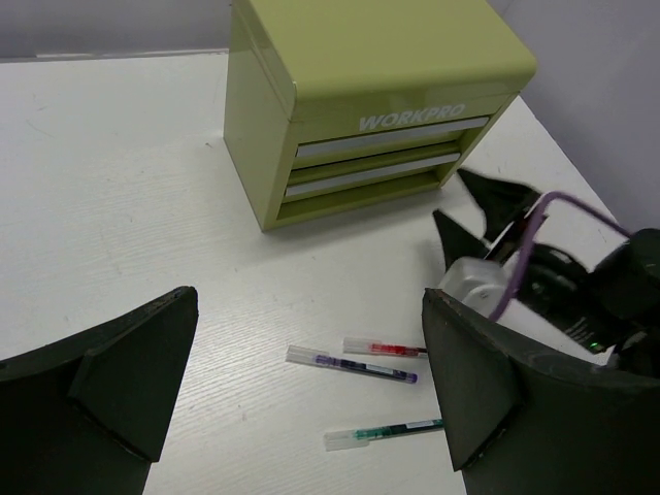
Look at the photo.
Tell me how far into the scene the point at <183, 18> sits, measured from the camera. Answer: Maybe 572 mm.
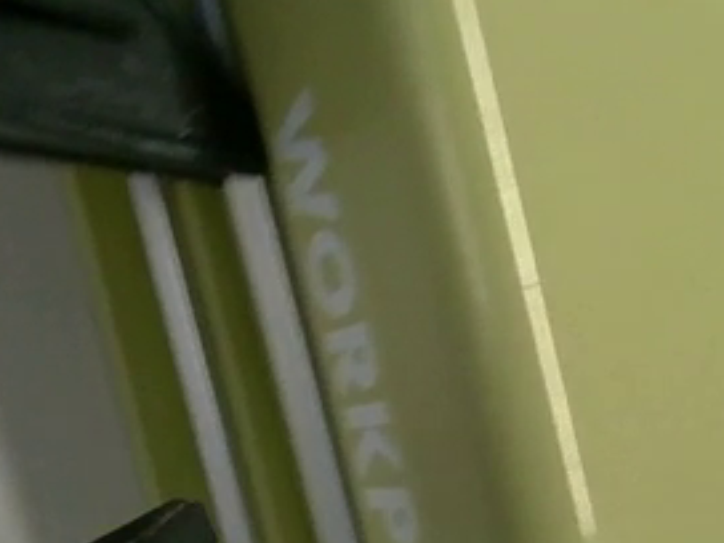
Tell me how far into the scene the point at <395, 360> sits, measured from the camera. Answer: Maybe 202 mm.
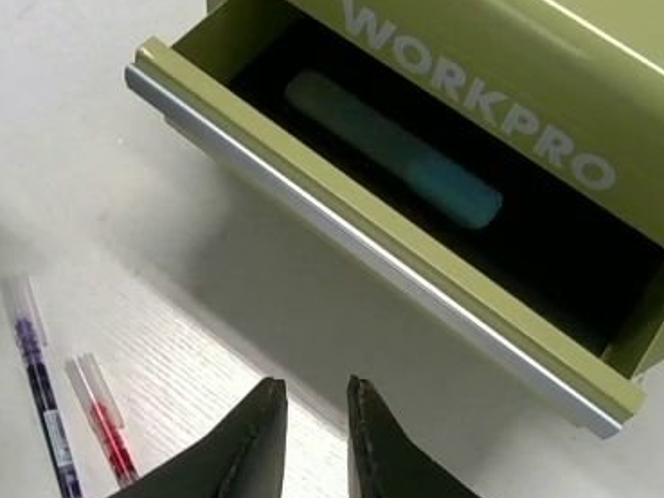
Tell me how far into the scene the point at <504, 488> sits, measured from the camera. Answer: Maybe 372 mm.
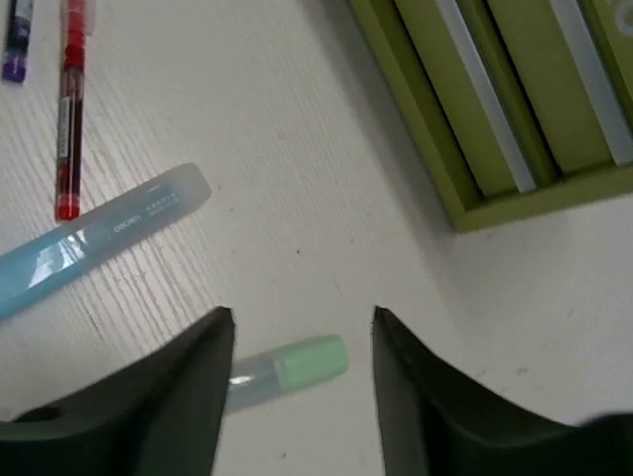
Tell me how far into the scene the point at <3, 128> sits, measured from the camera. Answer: Maybe 245 mm.
